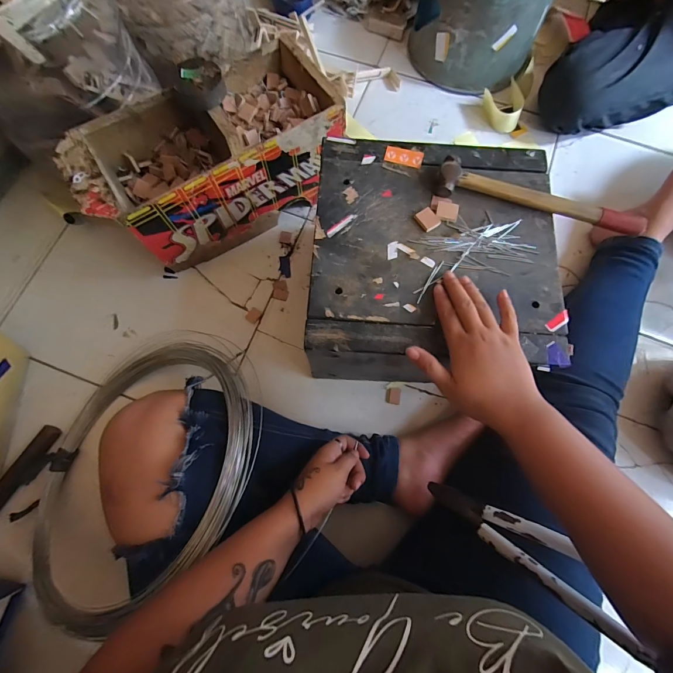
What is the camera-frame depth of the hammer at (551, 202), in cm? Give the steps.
Edge pixels: (439, 171), (639, 234)
Real span parallel to the image plane ≈ 24.5 cm
Span in the image = sqrt((639 - 439)^2 + (234 - 171)^2) = 210 px
Focal length ≈ 340 px
Distance = focal length * real span / span in the image = 340 * 24.5 / 210 = 39.7 cm
